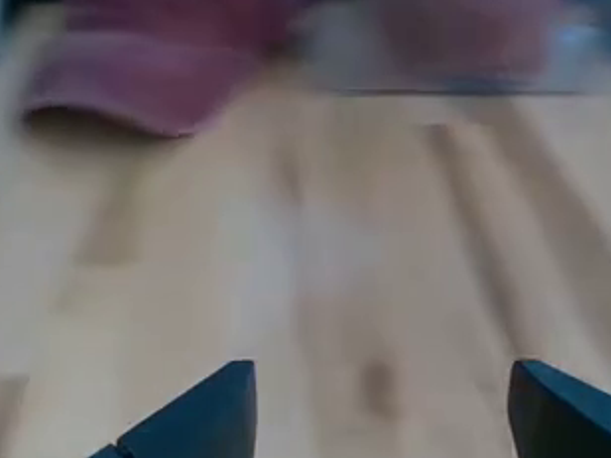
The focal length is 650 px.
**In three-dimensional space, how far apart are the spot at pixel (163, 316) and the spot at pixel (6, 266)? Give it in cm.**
9.3 cm

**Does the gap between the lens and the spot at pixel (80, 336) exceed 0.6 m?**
no

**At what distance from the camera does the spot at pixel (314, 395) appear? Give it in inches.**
11.1 in

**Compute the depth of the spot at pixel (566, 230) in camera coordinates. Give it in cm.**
37.2 cm

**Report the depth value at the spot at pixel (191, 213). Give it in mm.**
379 mm

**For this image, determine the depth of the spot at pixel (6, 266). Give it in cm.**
34.2 cm

